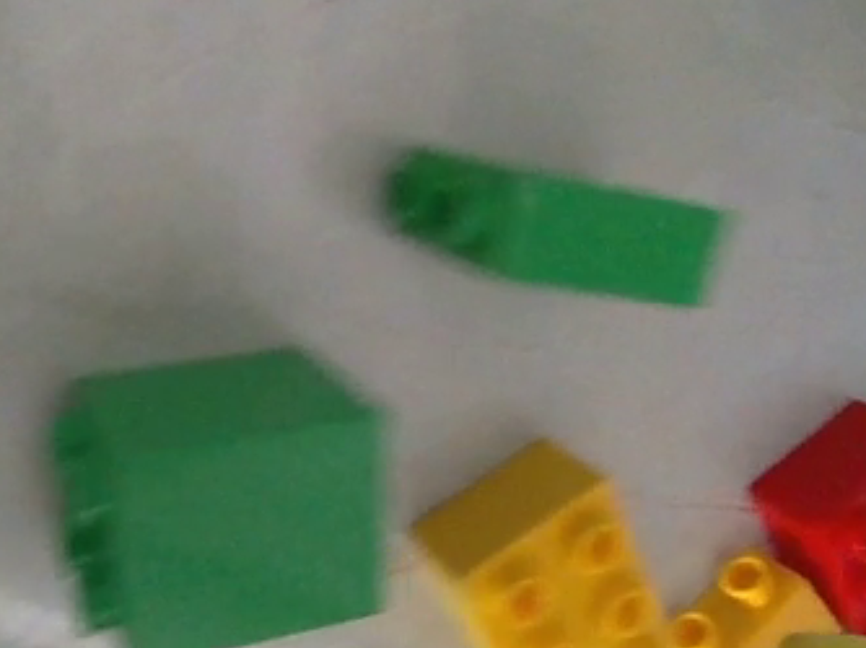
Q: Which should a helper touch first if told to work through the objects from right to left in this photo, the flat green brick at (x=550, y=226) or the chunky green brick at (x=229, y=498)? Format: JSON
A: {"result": "the flat green brick"}
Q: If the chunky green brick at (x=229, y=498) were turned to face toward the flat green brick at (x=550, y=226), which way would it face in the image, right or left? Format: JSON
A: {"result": "right"}
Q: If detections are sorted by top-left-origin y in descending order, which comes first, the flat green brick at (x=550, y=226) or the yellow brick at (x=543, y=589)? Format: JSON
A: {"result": "the yellow brick"}
